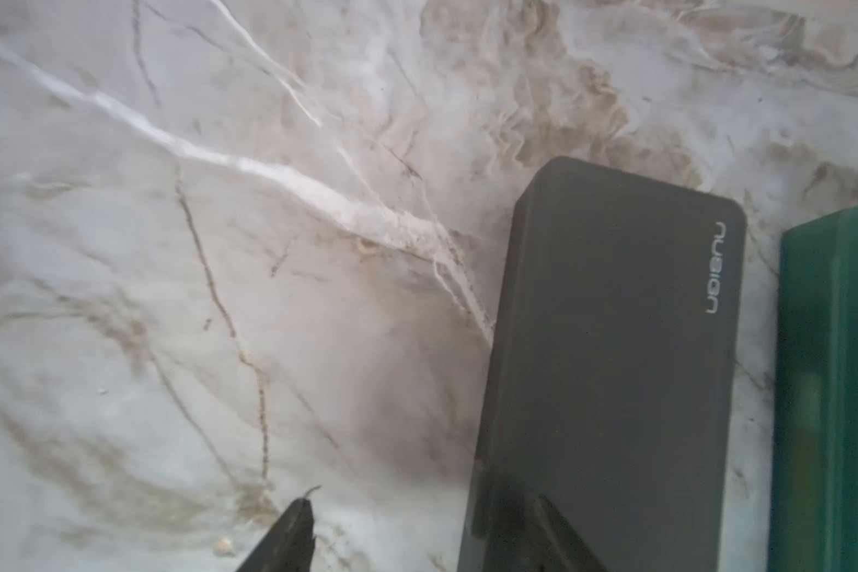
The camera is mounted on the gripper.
What move do the gripper fingers need, in their own frame, to reach the grey-bottomed case near column 612, row 357?
[A] 5.3 cm right, 3.0 cm down and 2.5 cm forward
[B] 5.3 cm right, 3.0 cm up and 2.5 cm forward
[C] 5.3 cm left, 3.0 cm up and 2.5 cm forward
[D] 5.3 cm left, 3.0 cm down and 2.5 cm forward
-> [B] 5.3 cm right, 3.0 cm up and 2.5 cm forward
What move do the gripper fingers need, in their own frame, to reach the green case near column 850, row 414?
[A] 13.6 cm left, 0.8 cm up and 2.9 cm forward
[B] 13.6 cm right, 0.8 cm up and 2.9 cm forward
-> [B] 13.6 cm right, 0.8 cm up and 2.9 cm forward
